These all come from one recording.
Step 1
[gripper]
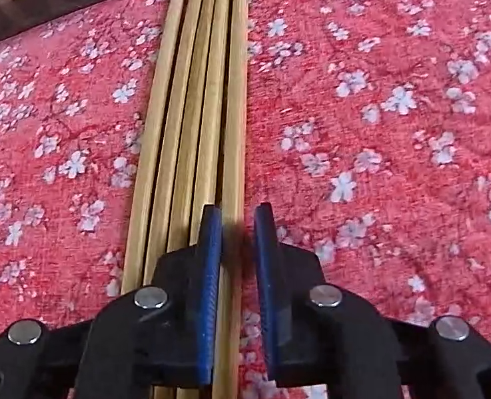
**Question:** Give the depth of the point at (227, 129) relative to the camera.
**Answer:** 15.1 centimeters

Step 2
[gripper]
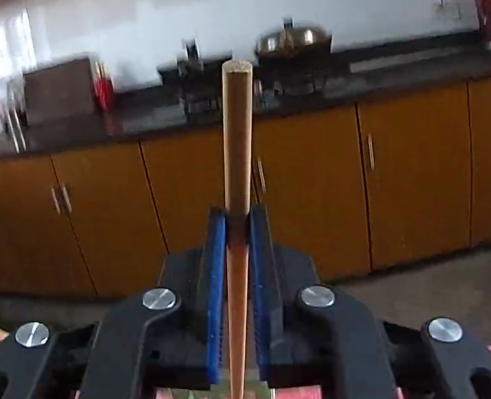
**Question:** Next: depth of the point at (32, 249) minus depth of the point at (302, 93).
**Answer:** 25.3 centimeters

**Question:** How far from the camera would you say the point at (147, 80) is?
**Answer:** 191.4 centimeters

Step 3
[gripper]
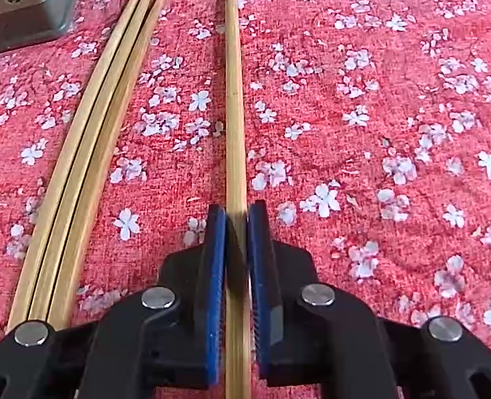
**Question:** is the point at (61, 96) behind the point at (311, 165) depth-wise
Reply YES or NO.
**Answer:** YES

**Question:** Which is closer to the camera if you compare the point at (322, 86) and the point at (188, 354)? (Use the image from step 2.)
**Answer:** the point at (188, 354)

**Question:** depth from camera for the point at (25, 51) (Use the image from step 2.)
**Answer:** 192.1 centimeters

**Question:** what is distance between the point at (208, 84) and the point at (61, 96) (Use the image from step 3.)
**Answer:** 6.9 centimeters

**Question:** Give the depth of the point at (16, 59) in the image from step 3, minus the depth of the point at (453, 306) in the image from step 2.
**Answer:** -114.7 centimeters

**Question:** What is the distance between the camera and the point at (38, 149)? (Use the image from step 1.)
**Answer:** 17.1 centimeters

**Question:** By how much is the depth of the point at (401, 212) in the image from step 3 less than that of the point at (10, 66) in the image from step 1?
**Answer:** 7.0 centimeters

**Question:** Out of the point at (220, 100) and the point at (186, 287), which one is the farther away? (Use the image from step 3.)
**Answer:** the point at (220, 100)

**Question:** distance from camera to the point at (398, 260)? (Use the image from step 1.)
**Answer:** 12.3 centimeters

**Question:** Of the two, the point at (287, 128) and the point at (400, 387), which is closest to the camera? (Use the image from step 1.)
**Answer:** the point at (400, 387)

